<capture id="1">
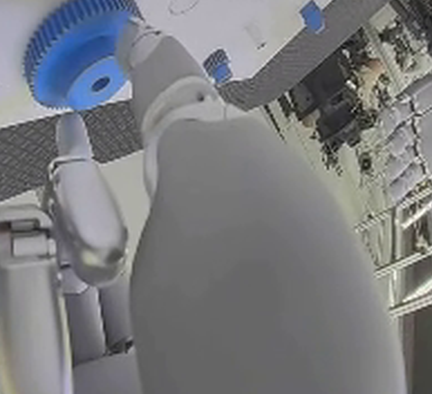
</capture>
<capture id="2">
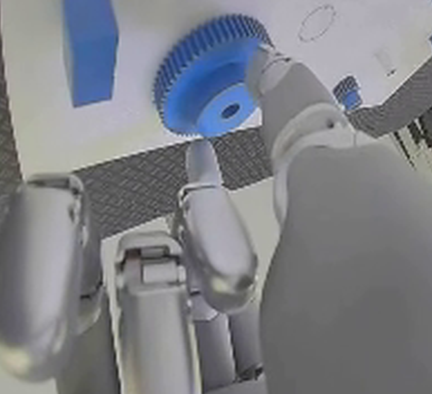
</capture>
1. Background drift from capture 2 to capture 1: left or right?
Left.
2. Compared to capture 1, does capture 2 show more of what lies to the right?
No.
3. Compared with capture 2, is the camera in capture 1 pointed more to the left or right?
Right.
